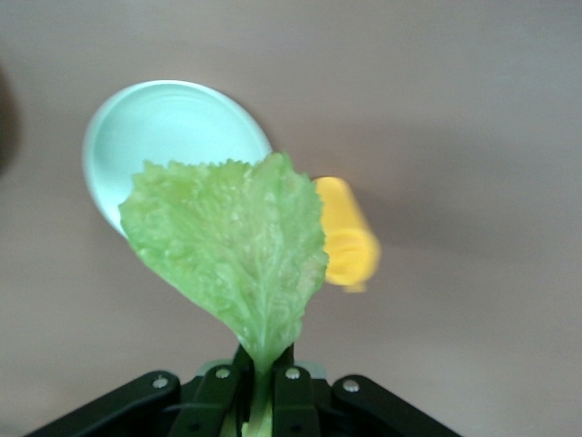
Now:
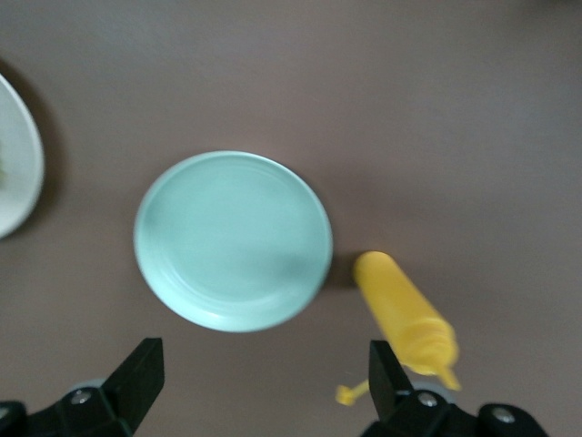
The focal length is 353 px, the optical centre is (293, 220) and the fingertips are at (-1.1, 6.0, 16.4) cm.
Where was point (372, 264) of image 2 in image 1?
[321, 186]
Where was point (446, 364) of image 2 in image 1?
[360, 275]
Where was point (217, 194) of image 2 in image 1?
[159, 126]
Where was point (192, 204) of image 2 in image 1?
[137, 137]
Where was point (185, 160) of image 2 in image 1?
[120, 92]
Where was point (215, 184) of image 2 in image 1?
[154, 116]
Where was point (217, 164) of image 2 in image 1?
[151, 96]
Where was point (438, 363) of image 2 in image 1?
[352, 273]
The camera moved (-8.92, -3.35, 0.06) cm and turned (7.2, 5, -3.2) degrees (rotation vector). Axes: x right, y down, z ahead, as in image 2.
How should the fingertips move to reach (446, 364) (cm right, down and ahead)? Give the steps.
Match in image 1: (360, 275)
Lens distortion: small
With the camera's turn undone = (360, 275) rotated by (-7.2, -5, 3.2) degrees = (325, 324)
Parallax in x = 325 - 446 = -121 px
Pixels from centre = 325 - 293 = 32 px
Depth = (focal length · move right - pixels from centre · move ahead) / parallax = (353 · (-8.92) - 32 · 0.06) / (-121) = (-3148.76 - 1.92) / (-121) = -3150.68 / (-121) = 26.0 cm
Right of the camera ≈ 11.4 cm
Down from the camera ≈ 10.8 cm
From the fingertips = (right, down, depth) - fingertips = (11.4, 10.8, 26.0) - (-1.1, 6.0, 16.4) = (12.5, 4.8, 9.6) cm
Between the fingers? no
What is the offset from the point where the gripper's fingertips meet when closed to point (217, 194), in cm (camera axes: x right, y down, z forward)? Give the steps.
Match in image 1: (159, 126)
Lens distortion: small
With the camera's turn undone = (159, 126) rotated by (-7.2, -5, 3.2) degrees = (131, 161)
Parallax in x = 131 - 217 = -86 px
Pixels from centre = 131 - 293 = -162 px
Depth = (focal length · move right - pixels from centre · move ahead) / parallax = (353 · (-8.92) - (-162) · 0.06) / (-86) = (-3148.76 - (-9.72)) / (-86) = -3139.04 / (-86) = 36.5 cm
Right of the camera = (x - centre x) · depth / focal length = (217 - 293) · 36.5 / 353 = -7.9 cm
Down from the camera = (y - centre y) · depth / focal length = (194 - 220) · 36.5 / 353 = -2.7 cm
From the fingertips = (right, down, depth) - fingertips = (-7.9, -2.7, 36.5) - (-1.1, 6.0, 16.4) = (-6.8, -8.7, 20.1) cm
Between the fingers? no
